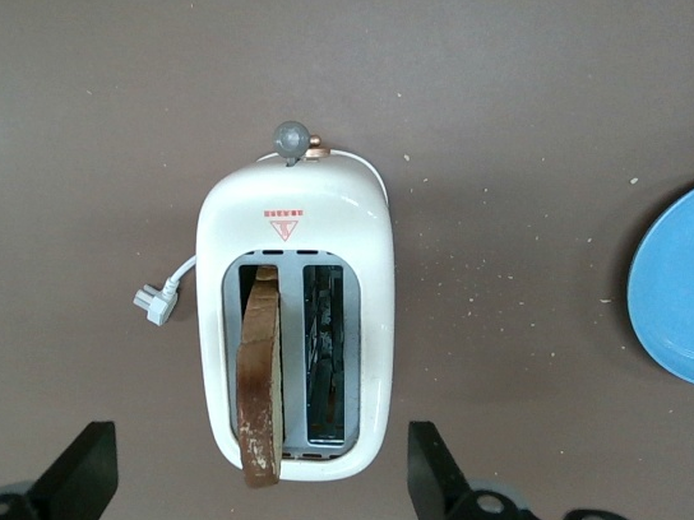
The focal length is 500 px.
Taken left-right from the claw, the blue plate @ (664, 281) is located 336 mm right.
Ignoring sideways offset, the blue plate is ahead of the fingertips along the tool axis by 271 mm.
